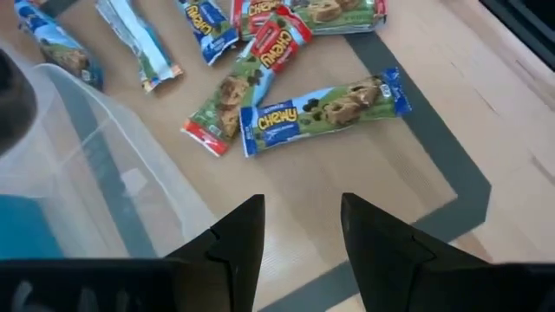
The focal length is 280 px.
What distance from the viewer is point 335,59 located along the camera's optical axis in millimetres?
254

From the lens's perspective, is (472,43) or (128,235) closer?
(472,43)

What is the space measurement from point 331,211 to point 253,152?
83mm

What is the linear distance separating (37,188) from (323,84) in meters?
0.306

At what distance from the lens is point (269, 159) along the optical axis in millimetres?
252

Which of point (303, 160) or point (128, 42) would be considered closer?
point (303, 160)

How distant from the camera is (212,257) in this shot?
0.060 metres

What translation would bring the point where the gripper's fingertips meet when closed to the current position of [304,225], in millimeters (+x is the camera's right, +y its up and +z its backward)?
(11, -38, -129)

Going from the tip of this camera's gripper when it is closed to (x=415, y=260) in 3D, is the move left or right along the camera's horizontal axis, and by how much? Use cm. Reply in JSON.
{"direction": "right", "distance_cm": 1.9}

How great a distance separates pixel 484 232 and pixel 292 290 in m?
0.158

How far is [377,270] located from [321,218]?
163mm

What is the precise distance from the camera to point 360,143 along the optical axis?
24.1cm

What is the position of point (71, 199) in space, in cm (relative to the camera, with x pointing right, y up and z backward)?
(-20.8, -4.1, -27.8)

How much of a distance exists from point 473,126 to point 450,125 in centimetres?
1.8

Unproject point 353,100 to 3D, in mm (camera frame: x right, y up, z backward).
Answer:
(60, 48, -228)

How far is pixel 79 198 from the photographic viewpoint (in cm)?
27.6

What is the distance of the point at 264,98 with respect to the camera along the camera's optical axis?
260mm

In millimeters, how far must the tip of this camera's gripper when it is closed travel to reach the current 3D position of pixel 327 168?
137

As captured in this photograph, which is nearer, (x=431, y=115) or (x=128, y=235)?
(x=431, y=115)

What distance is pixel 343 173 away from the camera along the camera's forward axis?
23.9cm

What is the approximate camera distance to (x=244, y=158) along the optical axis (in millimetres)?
255

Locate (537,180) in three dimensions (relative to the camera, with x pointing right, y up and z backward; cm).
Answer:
(19.9, -1.7, -21.5)

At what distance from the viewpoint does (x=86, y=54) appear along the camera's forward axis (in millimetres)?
266

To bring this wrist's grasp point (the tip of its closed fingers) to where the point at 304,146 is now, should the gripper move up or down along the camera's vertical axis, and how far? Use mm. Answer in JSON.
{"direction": "up", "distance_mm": 30}

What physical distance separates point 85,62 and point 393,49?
0.943ft
